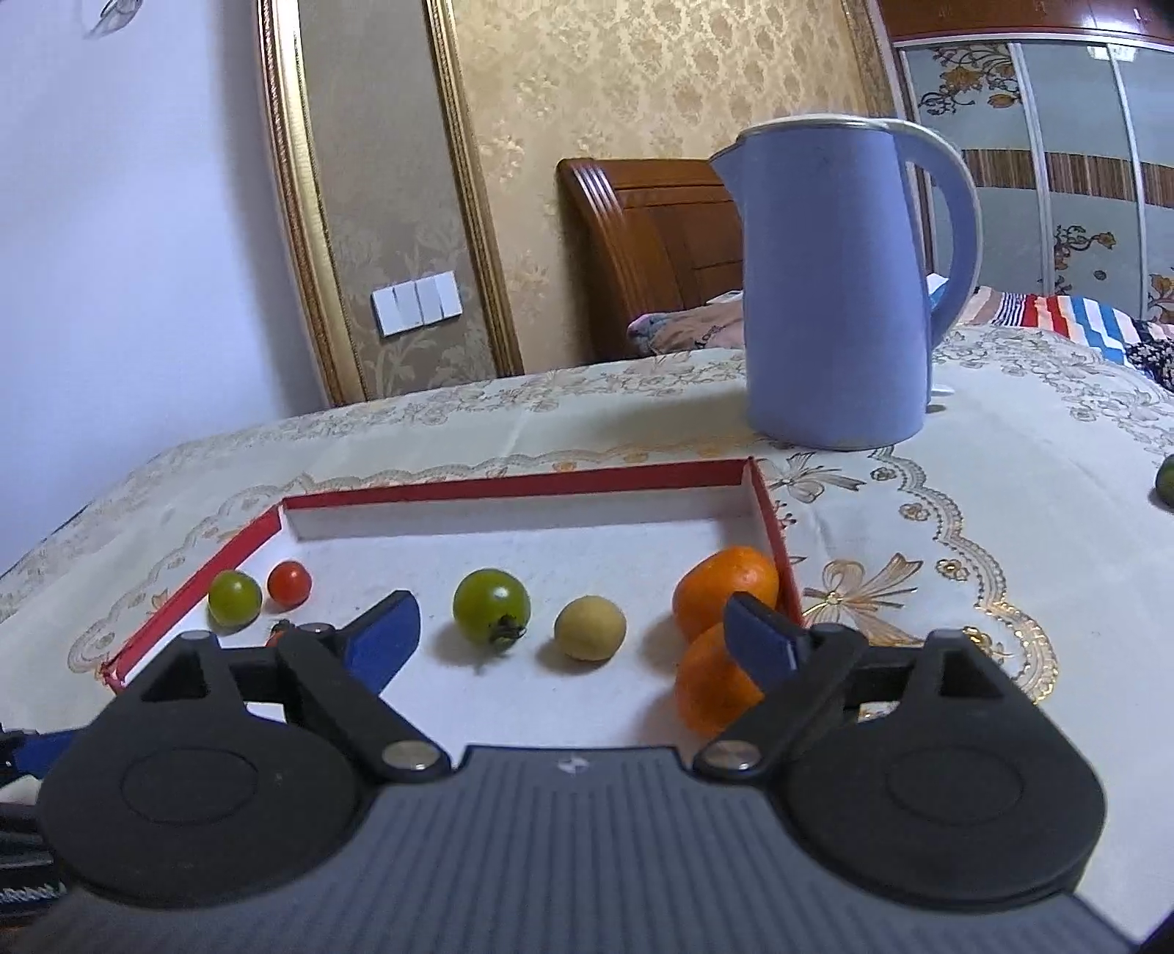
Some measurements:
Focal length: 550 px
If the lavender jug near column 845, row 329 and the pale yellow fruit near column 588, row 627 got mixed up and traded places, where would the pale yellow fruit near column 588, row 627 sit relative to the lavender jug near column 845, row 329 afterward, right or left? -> right
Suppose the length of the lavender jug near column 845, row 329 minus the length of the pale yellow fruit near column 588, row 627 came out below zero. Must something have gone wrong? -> yes
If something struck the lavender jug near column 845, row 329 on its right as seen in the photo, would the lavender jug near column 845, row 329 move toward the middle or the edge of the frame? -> the middle
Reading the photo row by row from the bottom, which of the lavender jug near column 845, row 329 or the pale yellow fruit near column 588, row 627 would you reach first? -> the pale yellow fruit
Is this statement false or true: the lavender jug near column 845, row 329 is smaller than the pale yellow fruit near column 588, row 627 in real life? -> false
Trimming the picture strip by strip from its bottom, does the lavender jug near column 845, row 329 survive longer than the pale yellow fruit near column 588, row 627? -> yes
